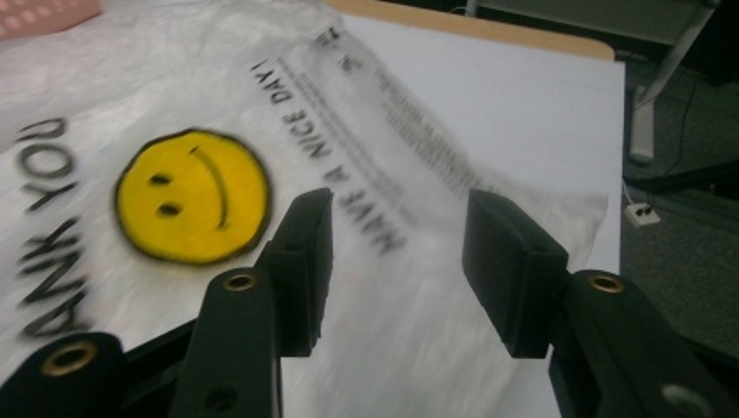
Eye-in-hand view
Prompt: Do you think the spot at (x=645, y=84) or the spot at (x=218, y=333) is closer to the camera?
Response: The spot at (x=218, y=333), by the look of it.

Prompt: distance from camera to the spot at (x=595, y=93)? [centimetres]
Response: The camera is 29.0 centimetres from the spot at (x=595, y=93).

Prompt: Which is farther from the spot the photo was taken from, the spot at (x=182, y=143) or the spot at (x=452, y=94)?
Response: My answer is the spot at (x=452, y=94).

